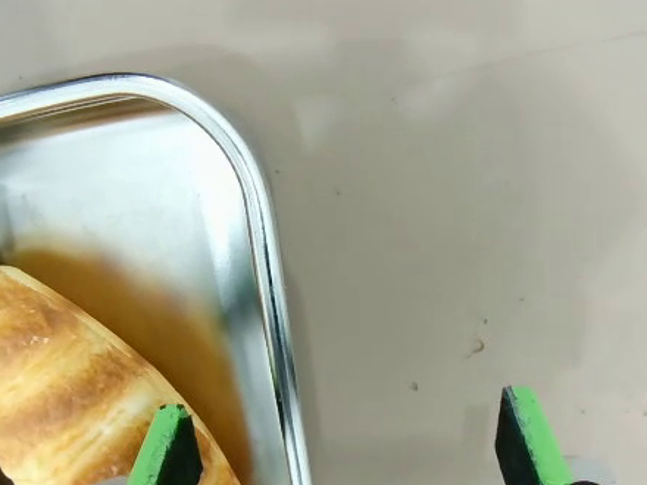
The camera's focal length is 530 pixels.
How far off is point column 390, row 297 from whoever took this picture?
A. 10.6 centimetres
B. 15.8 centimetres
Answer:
B. 15.8 centimetres
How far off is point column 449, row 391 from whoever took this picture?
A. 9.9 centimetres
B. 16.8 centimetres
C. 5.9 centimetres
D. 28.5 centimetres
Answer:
B. 16.8 centimetres
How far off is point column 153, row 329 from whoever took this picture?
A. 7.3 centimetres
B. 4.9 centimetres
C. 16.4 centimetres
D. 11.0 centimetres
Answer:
C. 16.4 centimetres
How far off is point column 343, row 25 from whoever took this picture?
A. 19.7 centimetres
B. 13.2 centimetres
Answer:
B. 13.2 centimetres
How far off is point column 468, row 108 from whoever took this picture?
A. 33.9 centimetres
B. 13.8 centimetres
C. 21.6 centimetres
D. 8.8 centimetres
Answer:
B. 13.8 centimetres
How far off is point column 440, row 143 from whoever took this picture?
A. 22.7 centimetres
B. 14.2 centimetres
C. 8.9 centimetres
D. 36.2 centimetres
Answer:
B. 14.2 centimetres
